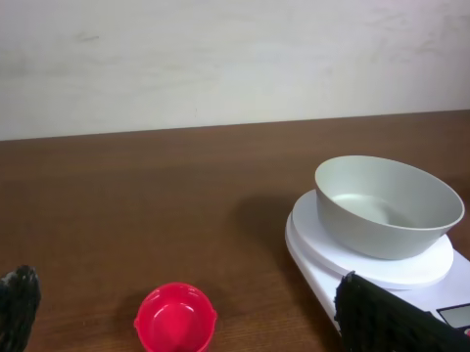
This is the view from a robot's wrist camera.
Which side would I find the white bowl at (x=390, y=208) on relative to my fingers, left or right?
right
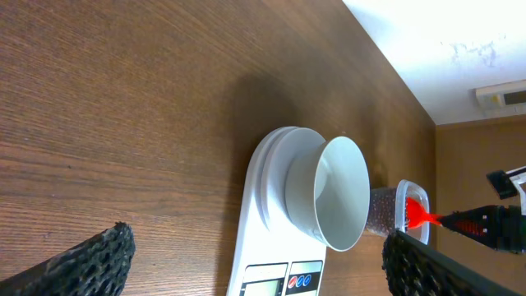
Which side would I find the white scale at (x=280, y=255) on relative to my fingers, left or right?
right
